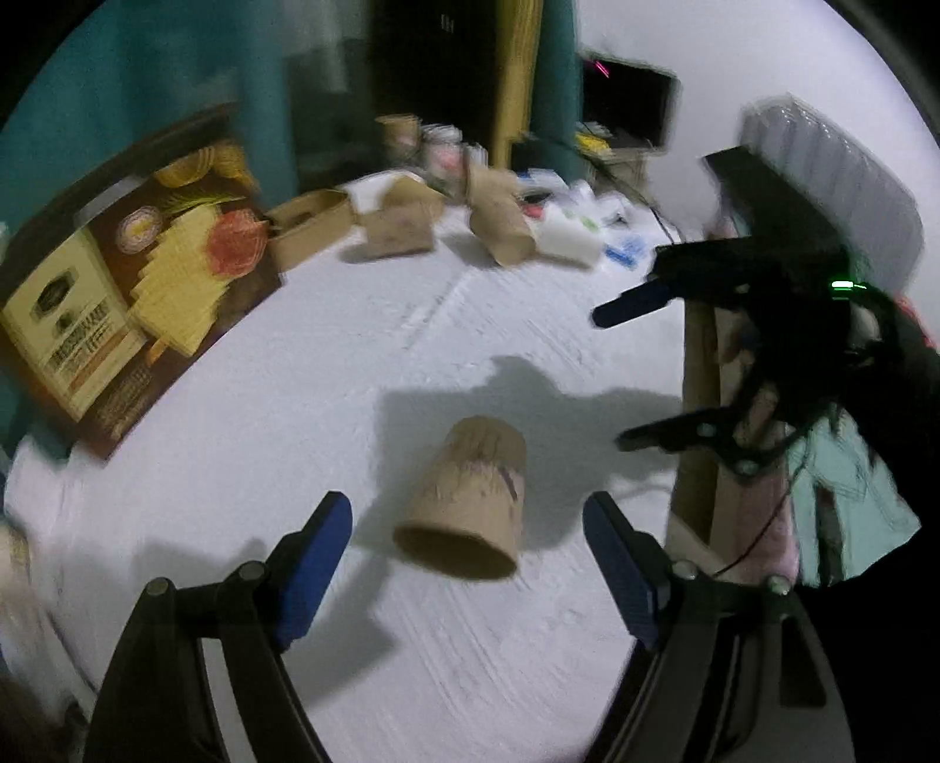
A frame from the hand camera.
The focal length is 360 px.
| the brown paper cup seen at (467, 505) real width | 60 millimetres |
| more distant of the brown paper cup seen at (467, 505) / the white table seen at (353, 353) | the white table |
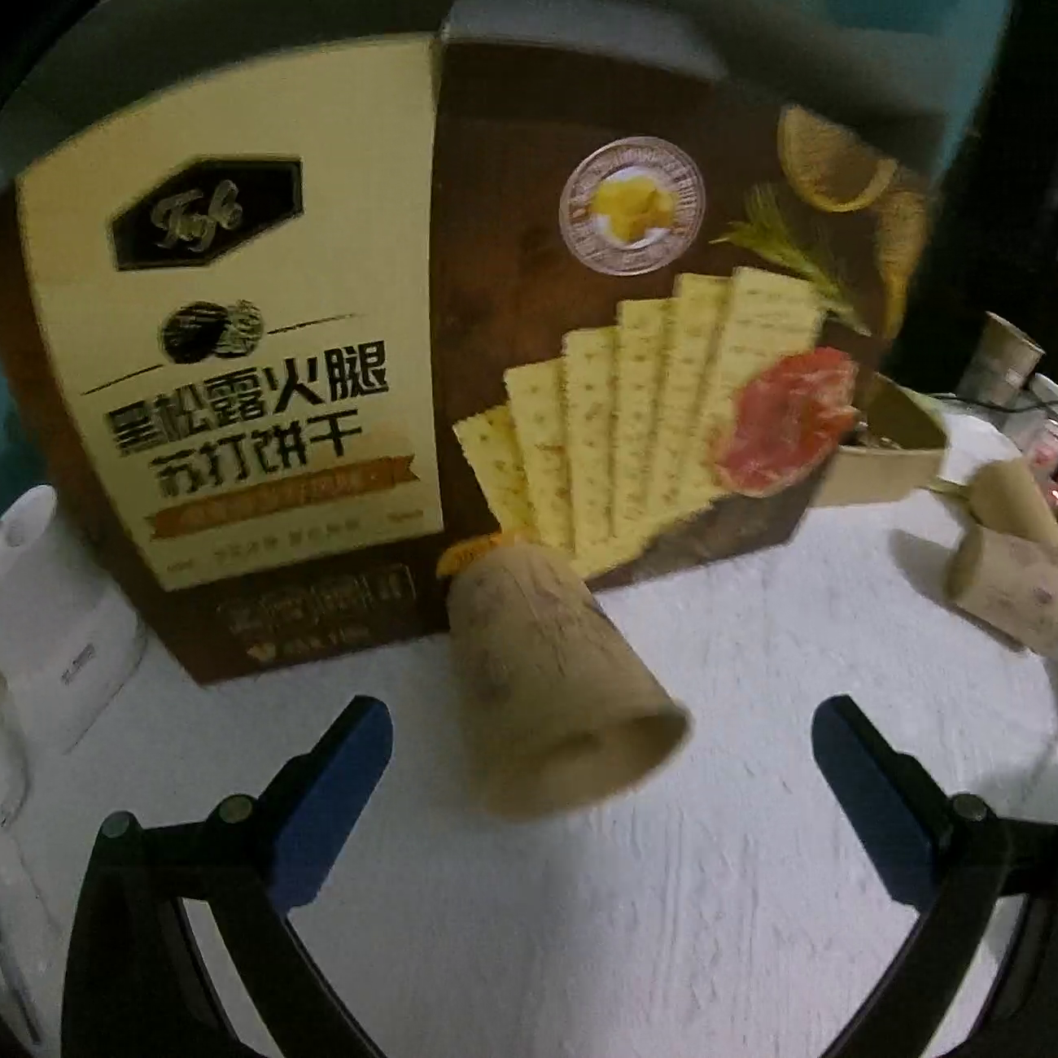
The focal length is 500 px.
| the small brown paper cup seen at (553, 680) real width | 58 millimetres |
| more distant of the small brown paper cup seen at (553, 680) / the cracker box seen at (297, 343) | the small brown paper cup |
